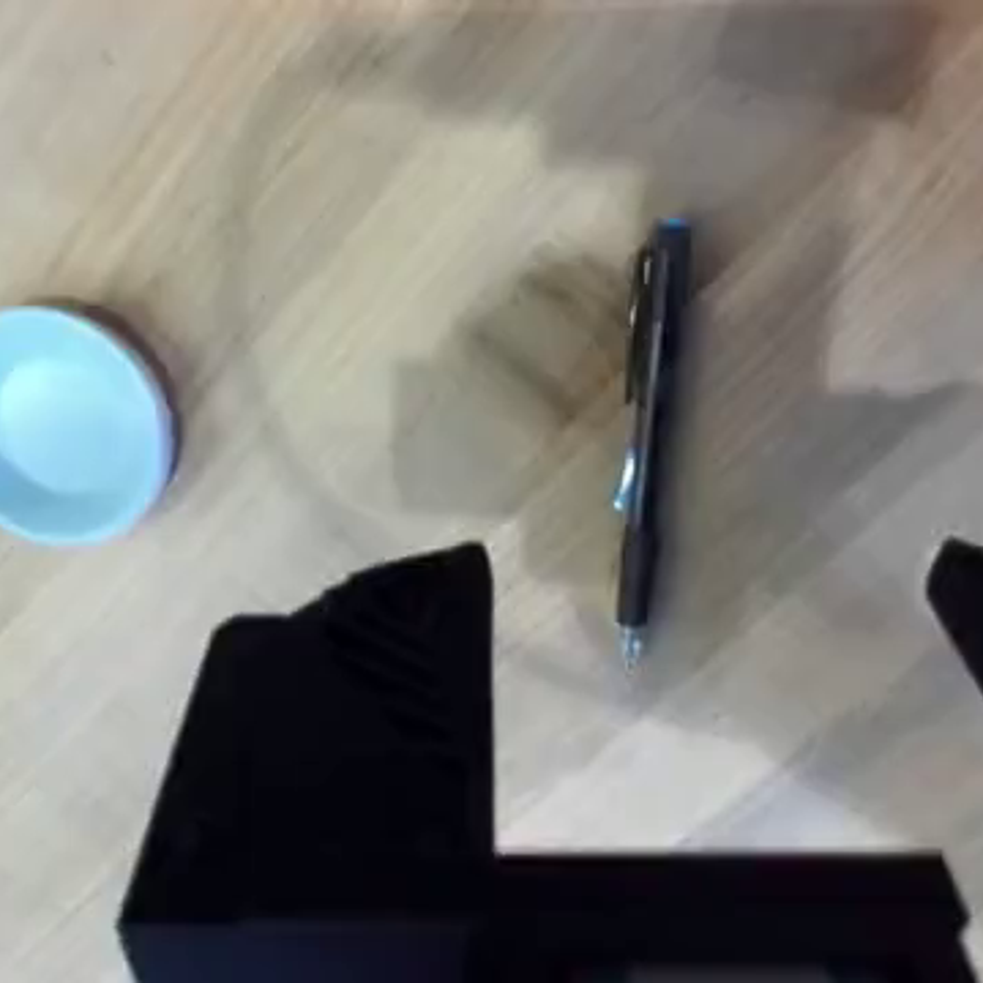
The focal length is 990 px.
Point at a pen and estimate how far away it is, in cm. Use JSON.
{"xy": [662, 263], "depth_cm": 29.1}
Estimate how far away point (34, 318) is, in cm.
31.1
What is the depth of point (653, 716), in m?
0.345
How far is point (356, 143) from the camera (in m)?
0.301
